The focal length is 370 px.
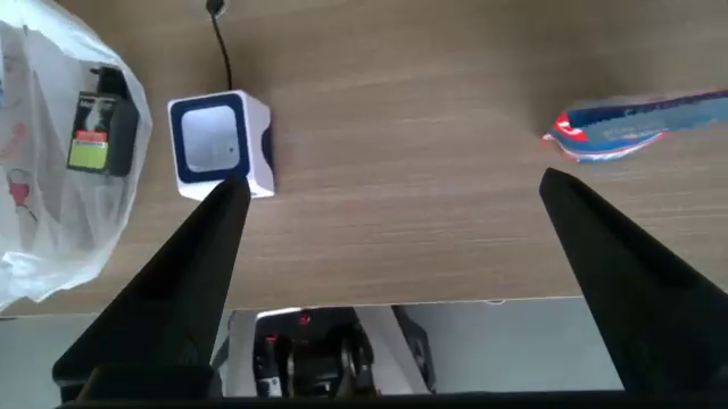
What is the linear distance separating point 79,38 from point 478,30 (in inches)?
18.30

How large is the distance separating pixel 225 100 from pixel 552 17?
0.375 m

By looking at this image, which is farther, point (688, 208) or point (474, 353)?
point (474, 353)

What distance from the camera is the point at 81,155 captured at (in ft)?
1.474

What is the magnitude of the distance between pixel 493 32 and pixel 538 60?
0.061 m

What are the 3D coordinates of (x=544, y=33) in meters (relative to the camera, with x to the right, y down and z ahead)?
(0.203, -0.193, 0.419)

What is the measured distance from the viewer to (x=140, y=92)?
458 mm

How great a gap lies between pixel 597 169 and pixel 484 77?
15.9 cm

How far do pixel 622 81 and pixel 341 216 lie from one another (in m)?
0.342

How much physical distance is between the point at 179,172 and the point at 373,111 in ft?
0.750

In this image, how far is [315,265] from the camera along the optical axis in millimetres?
435

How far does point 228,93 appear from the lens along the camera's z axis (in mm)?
396

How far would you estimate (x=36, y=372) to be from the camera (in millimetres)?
1283

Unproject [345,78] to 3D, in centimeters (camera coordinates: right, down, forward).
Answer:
(-2.3, -15.0, 44.8)

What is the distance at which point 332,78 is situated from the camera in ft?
1.477

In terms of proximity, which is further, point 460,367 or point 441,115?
point 460,367

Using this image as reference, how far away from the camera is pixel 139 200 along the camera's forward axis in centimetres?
47.4

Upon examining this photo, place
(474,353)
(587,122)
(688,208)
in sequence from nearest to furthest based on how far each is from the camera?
(587,122) → (688,208) → (474,353)

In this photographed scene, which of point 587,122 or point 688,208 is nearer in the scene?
point 587,122

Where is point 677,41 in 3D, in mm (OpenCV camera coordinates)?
(335, -174, 397)

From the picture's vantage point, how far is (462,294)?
1.347 feet

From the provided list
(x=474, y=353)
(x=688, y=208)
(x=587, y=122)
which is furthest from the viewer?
(x=474, y=353)

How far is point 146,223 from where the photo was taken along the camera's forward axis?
0.471m
